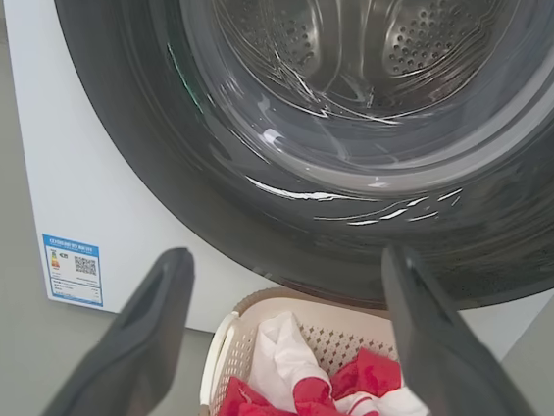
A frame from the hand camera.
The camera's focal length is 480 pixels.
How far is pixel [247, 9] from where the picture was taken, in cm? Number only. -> 40.6
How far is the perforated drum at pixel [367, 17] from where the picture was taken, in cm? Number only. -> 40.4
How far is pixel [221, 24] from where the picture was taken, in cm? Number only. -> 40.3
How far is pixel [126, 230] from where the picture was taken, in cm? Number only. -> 52.8
